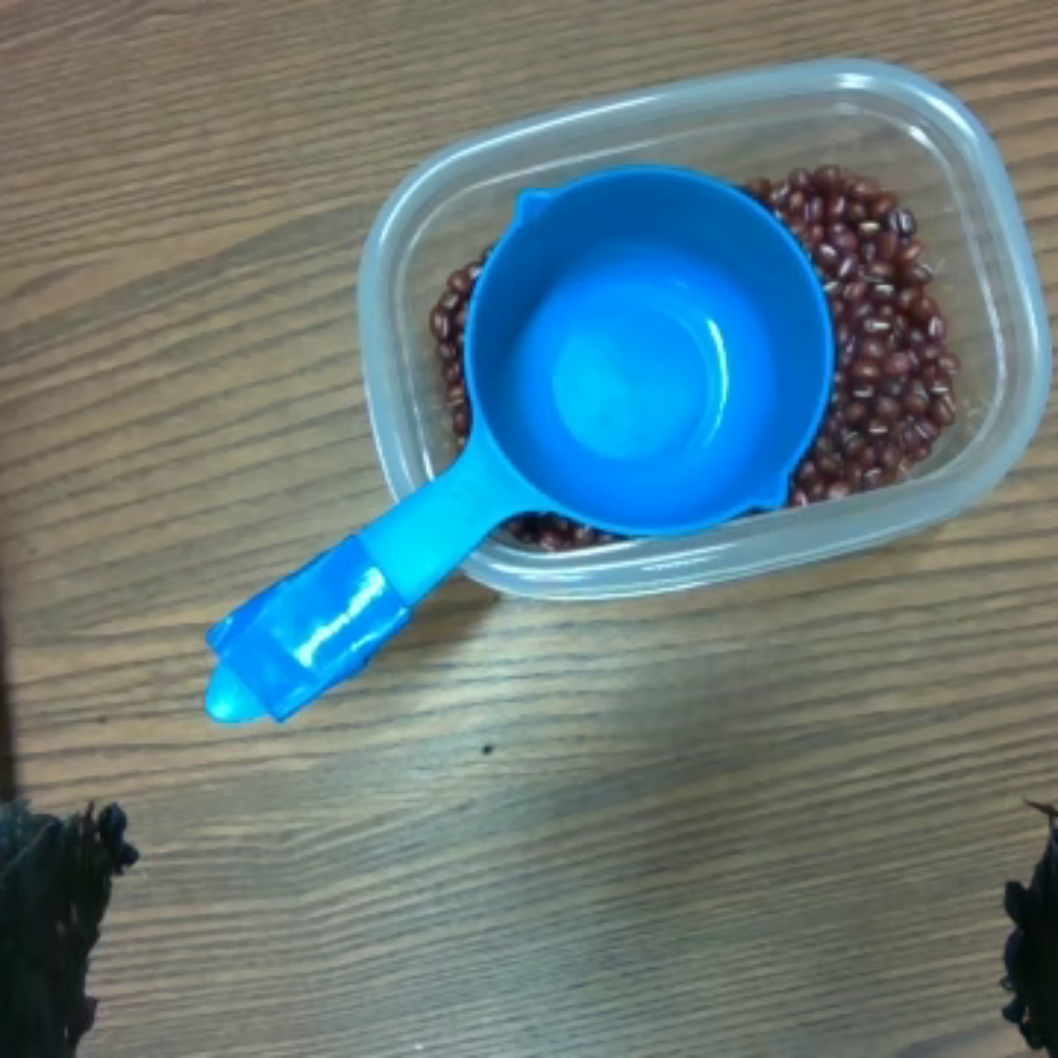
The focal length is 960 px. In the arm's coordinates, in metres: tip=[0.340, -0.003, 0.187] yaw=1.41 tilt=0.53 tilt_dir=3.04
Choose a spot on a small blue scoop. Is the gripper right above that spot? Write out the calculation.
Small blue scoop: pixel (650, 354)
Going straight down, the gripper lands at: (595, 706)
Gap right in the image ≈ 0.014 m
Gap up in the image ≈ 0.099 m
Image right, in the arm's axes = (cos(yaw), sin(yaw)) = (cos(1.41), sin(1.41)) = (0.160, 0.987)
Image up, in the arm's axes = (-sin(yaw), cos(yaw)) = (-0.987, 0.160)
Move = gap right · image right + gap up · image up = 0.014 · (0.160, 0.987) + 0.099 · (-0.987, 0.160) = (-0.095, 0.030) m
New position = tip + move = (0.340, -0.003) + (-0.095, 0.030) = (0.245, 0.027) m
Length of the move = √((-0.095)² + 0.030²) = 0.100 m
Lined up (within 0.02 m)? 0.100 ≥ 0.02, so no
